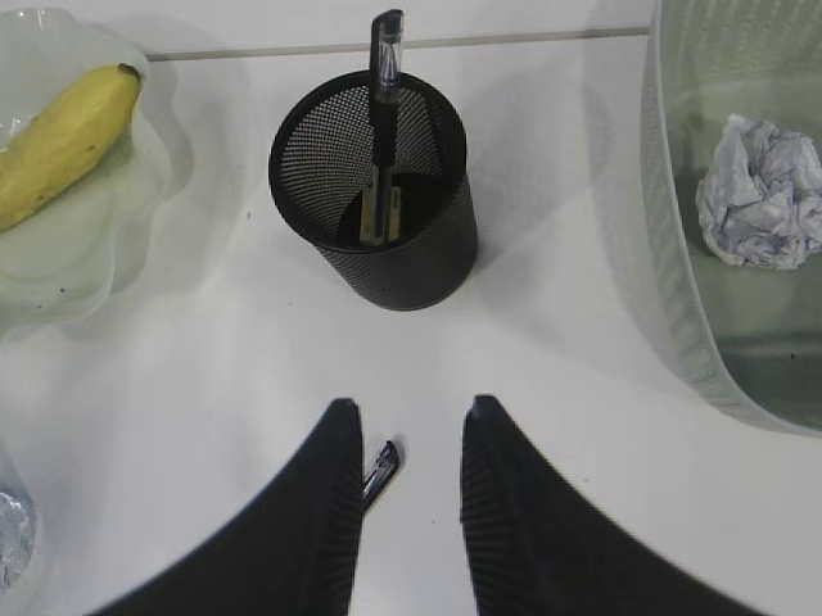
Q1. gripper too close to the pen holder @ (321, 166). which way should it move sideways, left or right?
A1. right

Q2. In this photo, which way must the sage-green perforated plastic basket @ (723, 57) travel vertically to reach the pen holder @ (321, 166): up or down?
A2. down

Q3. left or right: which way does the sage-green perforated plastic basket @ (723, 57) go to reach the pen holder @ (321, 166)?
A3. left

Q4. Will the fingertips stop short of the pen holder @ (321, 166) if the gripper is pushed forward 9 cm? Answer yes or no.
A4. yes

